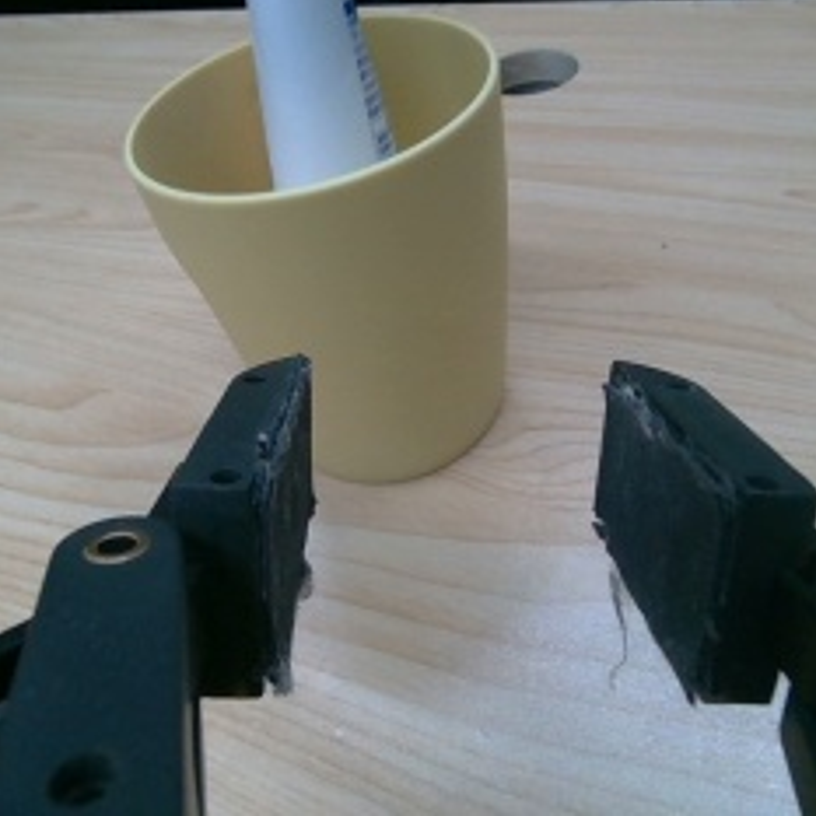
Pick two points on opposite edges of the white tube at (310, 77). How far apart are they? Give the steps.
Physical span ≈ 2.6 cm
Edges: (257, 85), (371, 68)
Span in the image = sqrt((371 - 257)^2 + (85 - 68)^2) = 115 px
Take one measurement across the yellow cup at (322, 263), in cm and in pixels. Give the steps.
Physical span ≈ 7.1 cm
Edges: (206, 294), (507, 215)
Span in the image = sqrt((507 - 206)^2 + (294 - 215)^2) = 311 px
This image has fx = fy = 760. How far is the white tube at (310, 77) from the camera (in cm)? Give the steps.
Distance from the camera = focal length * physical span / span in the image = 760 * 2.6 / 115 = 17.2 cm
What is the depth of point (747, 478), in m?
0.07
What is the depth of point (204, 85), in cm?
19.6
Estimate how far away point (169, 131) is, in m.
0.19
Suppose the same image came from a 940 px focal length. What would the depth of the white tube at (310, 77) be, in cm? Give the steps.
Distance from the camera = focal length * physical span / span in the image = 940 * 2.6 / 115 = 21.3 cm
